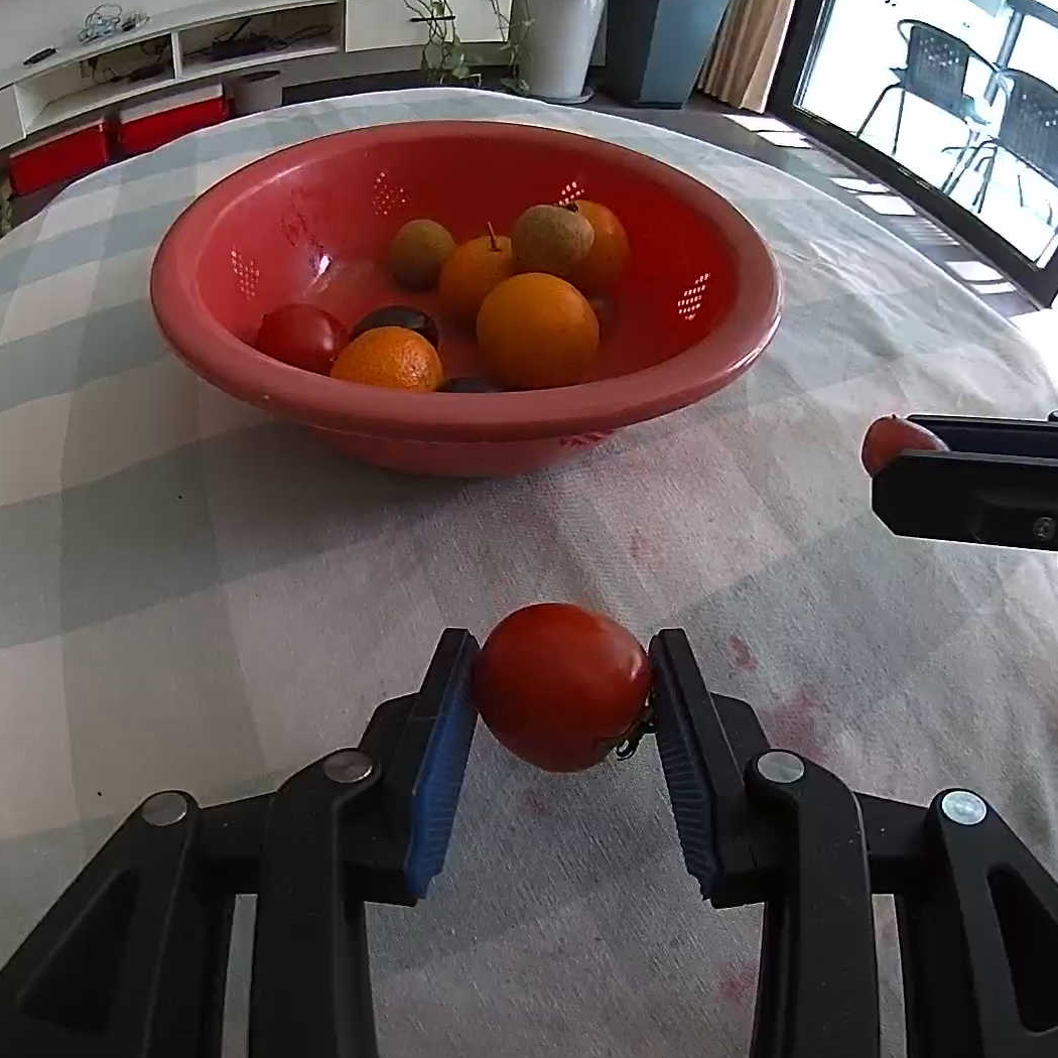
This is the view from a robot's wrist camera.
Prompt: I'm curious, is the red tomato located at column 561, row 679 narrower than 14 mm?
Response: No

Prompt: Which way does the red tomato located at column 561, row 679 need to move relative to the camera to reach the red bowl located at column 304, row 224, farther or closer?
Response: Farther

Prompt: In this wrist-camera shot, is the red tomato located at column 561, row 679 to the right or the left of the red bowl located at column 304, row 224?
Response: Right

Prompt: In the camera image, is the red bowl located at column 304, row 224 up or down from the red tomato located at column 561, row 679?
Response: Up

